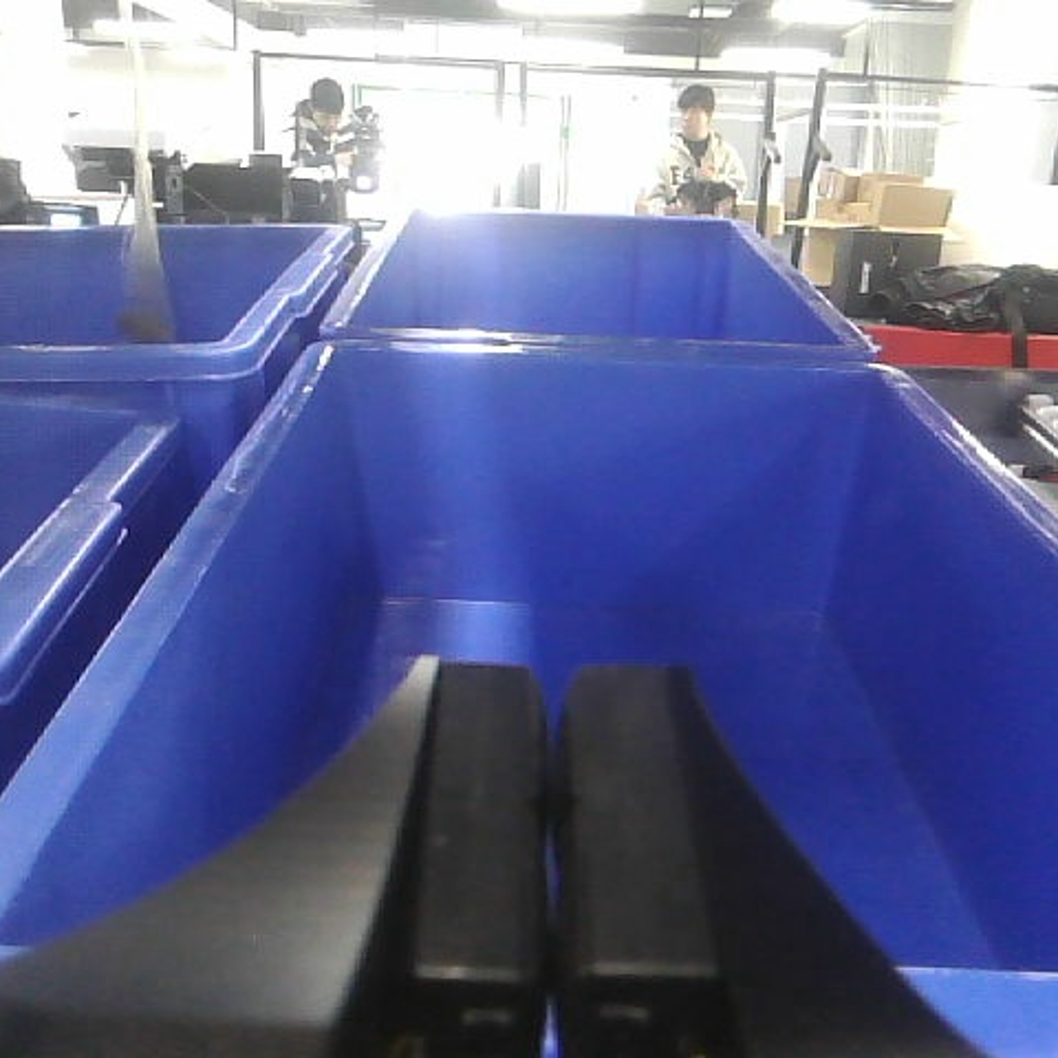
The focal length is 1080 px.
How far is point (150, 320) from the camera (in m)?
0.809
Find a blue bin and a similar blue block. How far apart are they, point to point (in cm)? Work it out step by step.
Blue bin: at (569, 281), depth ~ 105.2 cm
Similar blue block: at (5, 523), depth ~ 54.2 cm
Difference across the image ~ 37.2 cm
Depth difference = 105.2 - 54.2 = 51.0 cm
Total distance = sqrt(difference across the image**2 + depth difference**2) = sqrt(37.2**2 + 51.0**2) = 63.1 cm
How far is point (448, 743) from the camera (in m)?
0.101
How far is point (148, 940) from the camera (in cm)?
6.5
